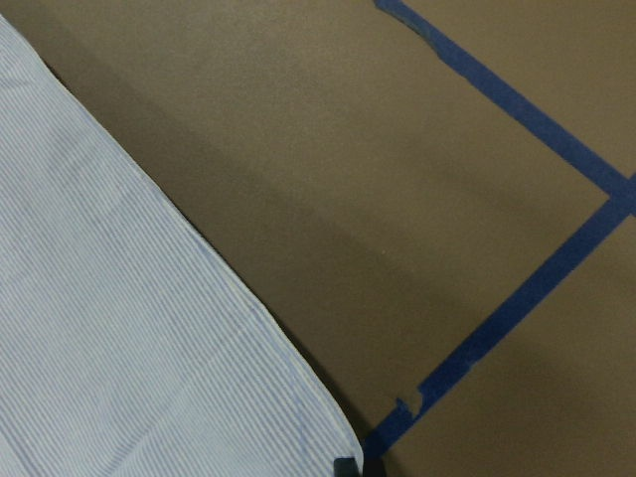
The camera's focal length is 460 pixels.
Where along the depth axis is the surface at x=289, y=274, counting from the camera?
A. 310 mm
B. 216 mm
B
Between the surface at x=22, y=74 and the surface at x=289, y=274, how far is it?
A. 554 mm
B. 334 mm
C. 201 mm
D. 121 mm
C
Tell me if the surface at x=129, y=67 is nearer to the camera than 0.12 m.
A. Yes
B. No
B
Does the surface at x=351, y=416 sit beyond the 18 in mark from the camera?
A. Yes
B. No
B
